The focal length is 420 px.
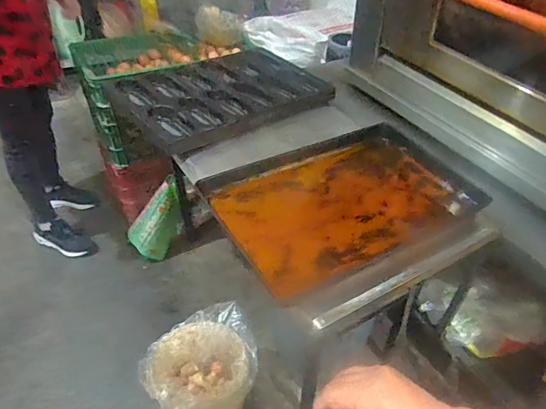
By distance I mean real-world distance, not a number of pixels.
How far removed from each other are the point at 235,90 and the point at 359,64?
0.45 meters

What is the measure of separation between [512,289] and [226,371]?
3.209ft

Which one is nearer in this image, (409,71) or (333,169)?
(333,169)

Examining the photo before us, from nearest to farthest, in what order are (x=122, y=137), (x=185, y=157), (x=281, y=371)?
(x=185, y=157) < (x=281, y=371) < (x=122, y=137)

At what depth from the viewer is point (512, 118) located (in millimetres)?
1091

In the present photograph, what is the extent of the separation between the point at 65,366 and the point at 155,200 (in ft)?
2.18

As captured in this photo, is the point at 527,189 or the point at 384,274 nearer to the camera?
the point at 384,274

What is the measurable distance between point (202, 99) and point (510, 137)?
0.91 metres

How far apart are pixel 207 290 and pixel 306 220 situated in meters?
1.00

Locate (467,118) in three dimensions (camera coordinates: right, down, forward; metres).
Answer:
(0.588, -0.258, 1.209)

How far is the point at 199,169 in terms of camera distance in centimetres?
113.4

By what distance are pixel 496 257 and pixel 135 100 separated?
1255 mm

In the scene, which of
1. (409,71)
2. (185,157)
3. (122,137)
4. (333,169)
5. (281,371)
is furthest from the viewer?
(122,137)

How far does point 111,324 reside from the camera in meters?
1.54

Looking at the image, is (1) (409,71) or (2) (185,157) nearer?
(2) (185,157)

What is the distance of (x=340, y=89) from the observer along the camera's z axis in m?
1.49

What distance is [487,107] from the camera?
1.14 metres

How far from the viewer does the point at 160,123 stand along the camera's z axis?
1.23 metres

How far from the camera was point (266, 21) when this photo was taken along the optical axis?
195.4 centimetres

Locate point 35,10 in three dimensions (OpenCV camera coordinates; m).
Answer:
(-0.756, -0.624, 1.512)

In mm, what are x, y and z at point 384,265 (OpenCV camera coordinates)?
(245, 133, 878)

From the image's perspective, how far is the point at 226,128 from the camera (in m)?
1.20

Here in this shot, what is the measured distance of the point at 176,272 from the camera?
5.962 feet
